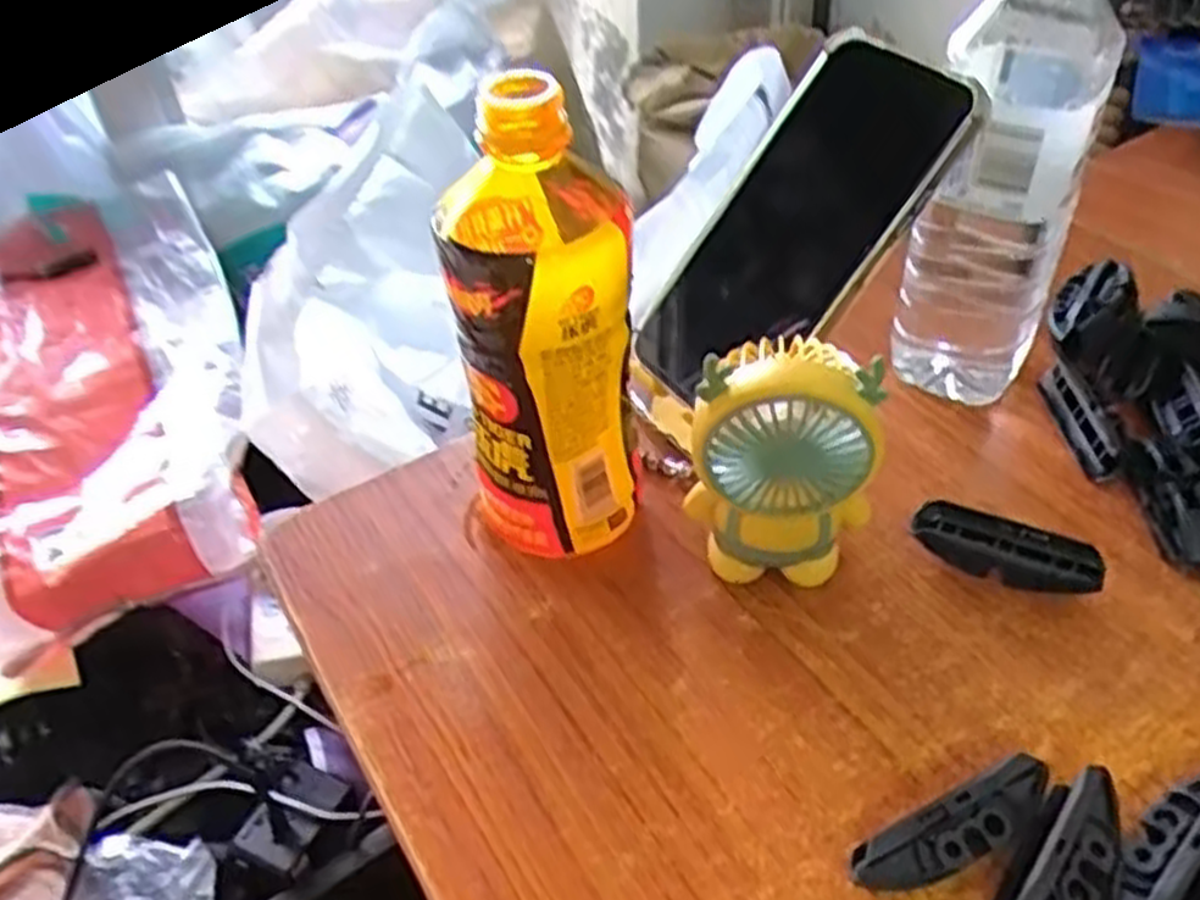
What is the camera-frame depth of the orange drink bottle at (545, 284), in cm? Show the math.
Opposite edges: (530, 69), (536, 556)
True span across the line of sight ≈ 19.1 cm
Span in the image = sqrt((536 - 530)^2 + (556 - 69)^2) = 487 px
Focal length ≈ 960 px
Distance from the camera = focal length * true span / span in the image = 960 * 19.1 / 487 = 37.7 cm
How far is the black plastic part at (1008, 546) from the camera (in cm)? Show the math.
Opposite edges: (910, 523), (1104, 581)
True span across the line of sight ≈ 8.3 cm
Span in the image = sqrt((1104 - 910)^2 + (581 - 523)^2) = 202 px
Distance from the camera = focal length * true span / span in the image = 960 * 8.3 / 202 = 39.4 cm
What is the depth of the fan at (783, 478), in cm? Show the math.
Opposite edges: (799, 336), (799, 586)
True span across the line of sight ≈ 9.7 cm
Span in the image = 586 - 336 = 250 px
Distance from the camera = focal length * true span / span in the image = 960 * 9.7 / 250 = 37.2 cm
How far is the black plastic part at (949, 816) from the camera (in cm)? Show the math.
Opposite edges: (854, 882), (1049, 772)
True span across the line of sight ≈ 7.1 cm
Span in the image = sqrt((1049 - 854)^2 + (882 - 772)^2) = 224 px
Distance from the camera = focal length * true span / span in the image = 960 * 7.1 / 224 = 30.4 cm
